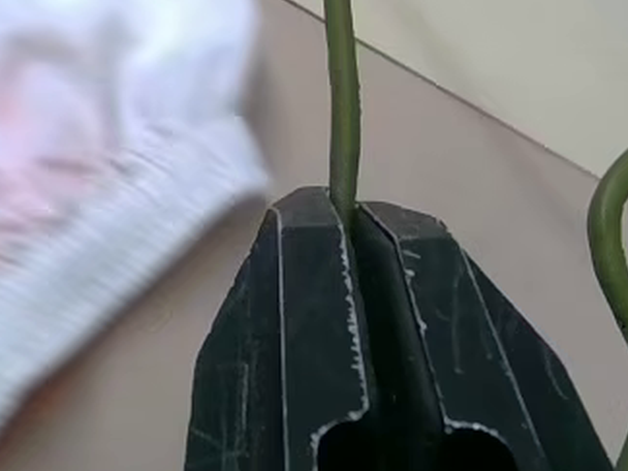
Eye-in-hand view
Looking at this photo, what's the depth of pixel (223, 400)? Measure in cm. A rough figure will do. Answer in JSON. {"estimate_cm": 6}
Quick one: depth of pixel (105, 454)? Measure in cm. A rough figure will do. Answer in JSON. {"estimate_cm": 19}
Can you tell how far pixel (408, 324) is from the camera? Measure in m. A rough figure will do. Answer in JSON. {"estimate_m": 0.07}
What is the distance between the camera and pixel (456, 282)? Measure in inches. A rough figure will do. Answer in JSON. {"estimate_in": 3}
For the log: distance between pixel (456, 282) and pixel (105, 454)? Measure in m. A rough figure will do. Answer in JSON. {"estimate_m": 0.14}
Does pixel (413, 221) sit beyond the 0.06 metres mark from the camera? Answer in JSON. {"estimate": true}
